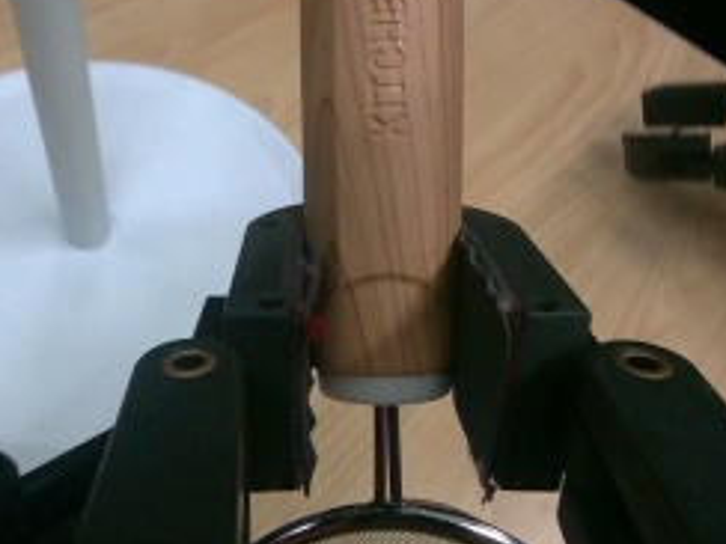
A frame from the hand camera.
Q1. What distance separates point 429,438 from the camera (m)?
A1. about 0.269 m

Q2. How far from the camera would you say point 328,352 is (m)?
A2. about 0.098 m

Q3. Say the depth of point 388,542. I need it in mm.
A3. about 96 mm

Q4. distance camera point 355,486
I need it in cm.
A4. about 25.4 cm

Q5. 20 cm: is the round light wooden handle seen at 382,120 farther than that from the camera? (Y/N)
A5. N

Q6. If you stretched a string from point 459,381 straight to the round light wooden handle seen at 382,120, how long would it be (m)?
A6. about 0.040 m

